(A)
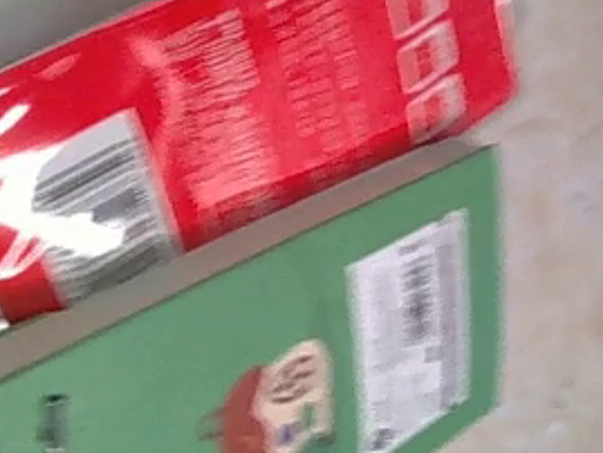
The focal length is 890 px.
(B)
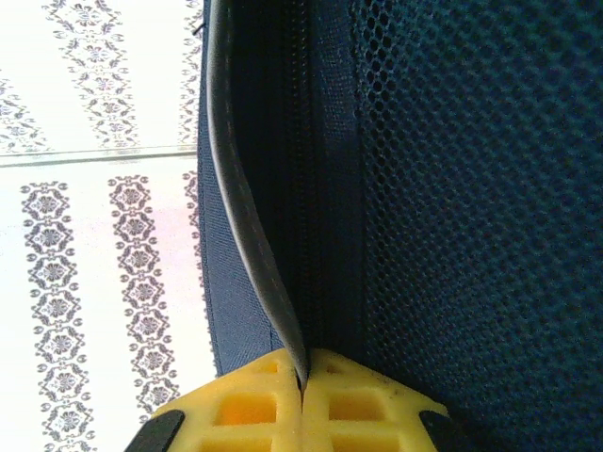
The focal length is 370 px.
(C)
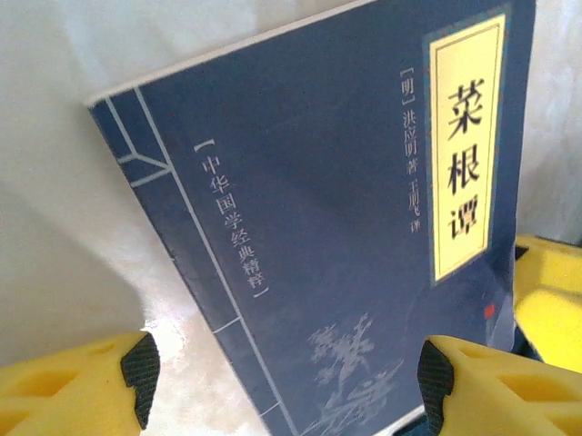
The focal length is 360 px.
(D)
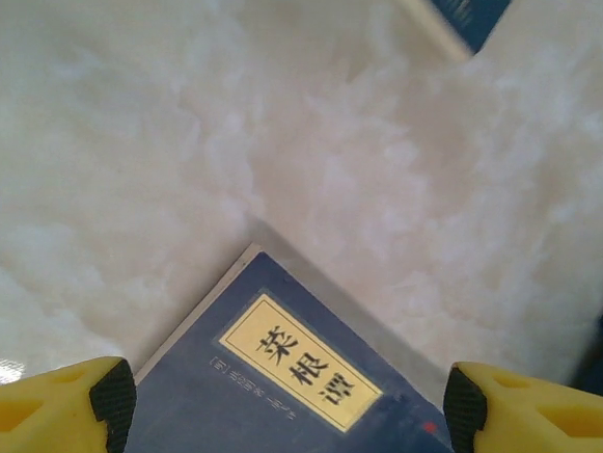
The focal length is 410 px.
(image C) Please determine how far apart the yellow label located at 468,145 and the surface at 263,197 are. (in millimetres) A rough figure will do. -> Straight line: 81 millimeters.
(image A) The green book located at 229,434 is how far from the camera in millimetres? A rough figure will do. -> The camera is 208 millimeters from the green book located at 229,434.
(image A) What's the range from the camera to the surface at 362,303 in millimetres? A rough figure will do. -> About 224 millimeters.
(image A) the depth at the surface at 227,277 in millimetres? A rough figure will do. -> I'd say 195 millimeters.
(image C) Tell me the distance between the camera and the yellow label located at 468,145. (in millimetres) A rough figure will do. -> About 126 millimeters from the camera.
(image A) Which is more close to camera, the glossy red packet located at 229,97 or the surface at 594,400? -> The glossy red packet located at 229,97, I think.
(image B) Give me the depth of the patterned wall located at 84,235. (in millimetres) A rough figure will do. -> I'd say 641 millimeters.
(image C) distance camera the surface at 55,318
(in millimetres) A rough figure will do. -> It's 85 millimeters away.
